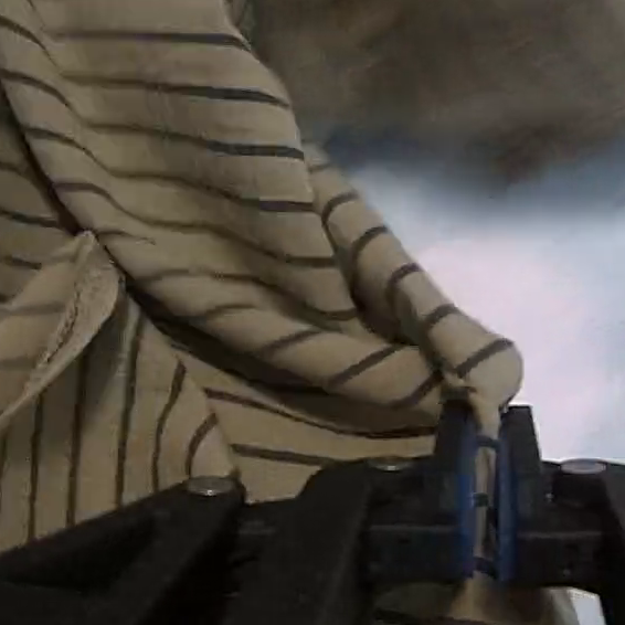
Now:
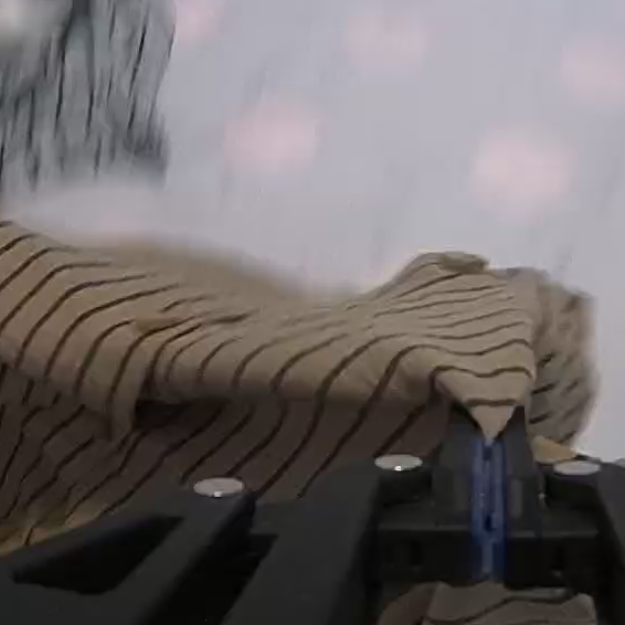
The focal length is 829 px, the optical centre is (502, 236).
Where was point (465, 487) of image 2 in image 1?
on the gripper
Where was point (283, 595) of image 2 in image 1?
on the gripper
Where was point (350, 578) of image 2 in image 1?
on the gripper
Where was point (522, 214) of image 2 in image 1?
out of view
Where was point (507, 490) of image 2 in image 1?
on the gripper
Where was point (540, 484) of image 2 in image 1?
on the gripper
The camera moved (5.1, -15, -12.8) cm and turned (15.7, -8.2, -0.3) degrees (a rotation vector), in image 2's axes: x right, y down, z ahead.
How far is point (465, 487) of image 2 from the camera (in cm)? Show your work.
Match in image 1: it moves with the camera, so can't triangulate
Estimated depth: about 10.3 cm
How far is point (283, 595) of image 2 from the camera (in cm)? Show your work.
Match in image 1: it moves with the camera, so can't triangulate
Estimated depth: about 6.6 cm
